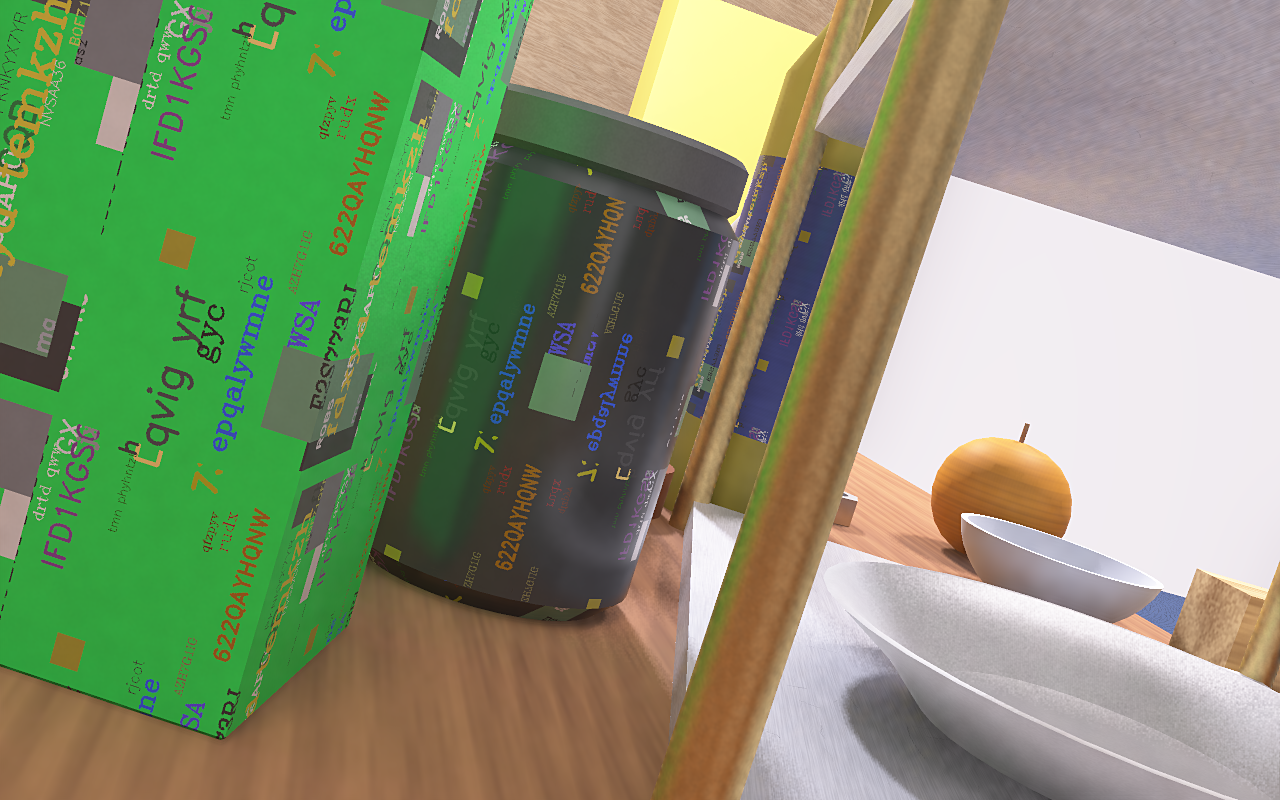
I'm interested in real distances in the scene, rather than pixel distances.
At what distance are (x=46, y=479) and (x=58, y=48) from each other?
6.9 centimetres

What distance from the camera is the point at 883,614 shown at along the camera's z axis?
1.124ft

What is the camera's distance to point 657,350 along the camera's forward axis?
32.6 cm

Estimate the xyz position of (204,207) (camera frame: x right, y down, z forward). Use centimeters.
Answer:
(-6.9, -3.1, 20.7)

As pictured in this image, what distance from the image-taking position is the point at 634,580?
40.6 centimetres

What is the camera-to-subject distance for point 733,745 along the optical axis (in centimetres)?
19.3

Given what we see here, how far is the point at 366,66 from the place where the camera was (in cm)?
20.3

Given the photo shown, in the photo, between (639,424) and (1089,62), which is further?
(639,424)

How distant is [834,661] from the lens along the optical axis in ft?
1.10

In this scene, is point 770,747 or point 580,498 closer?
point 770,747

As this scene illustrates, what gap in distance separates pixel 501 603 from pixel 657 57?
7.392 ft

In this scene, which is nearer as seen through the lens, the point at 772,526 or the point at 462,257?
the point at 772,526

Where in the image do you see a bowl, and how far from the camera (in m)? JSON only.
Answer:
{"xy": [1052, 574], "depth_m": 0.535}

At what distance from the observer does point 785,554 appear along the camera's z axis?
0.622ft

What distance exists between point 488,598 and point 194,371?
131 mm

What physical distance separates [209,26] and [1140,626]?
54.1 centimetres

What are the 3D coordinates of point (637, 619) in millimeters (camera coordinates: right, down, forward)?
(-1, 61, 364)

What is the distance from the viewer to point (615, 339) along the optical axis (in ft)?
1.04
